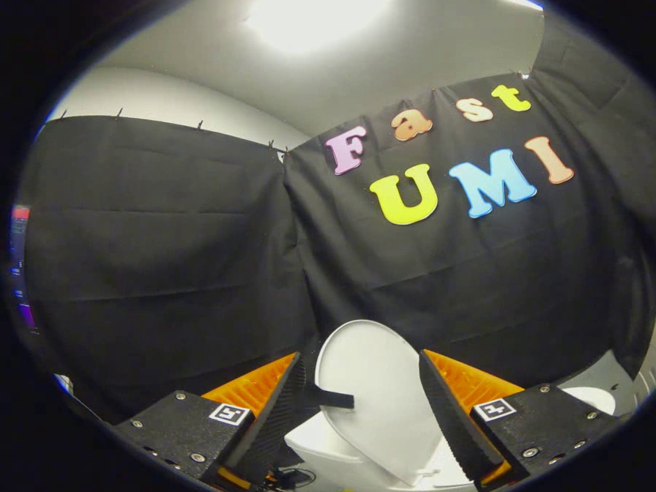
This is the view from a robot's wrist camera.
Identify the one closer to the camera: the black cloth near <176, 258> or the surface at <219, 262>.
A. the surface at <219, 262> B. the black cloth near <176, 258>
B
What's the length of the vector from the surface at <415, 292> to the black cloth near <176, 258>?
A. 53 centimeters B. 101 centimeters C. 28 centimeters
B
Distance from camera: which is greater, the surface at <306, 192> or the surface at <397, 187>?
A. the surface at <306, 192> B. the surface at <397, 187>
A
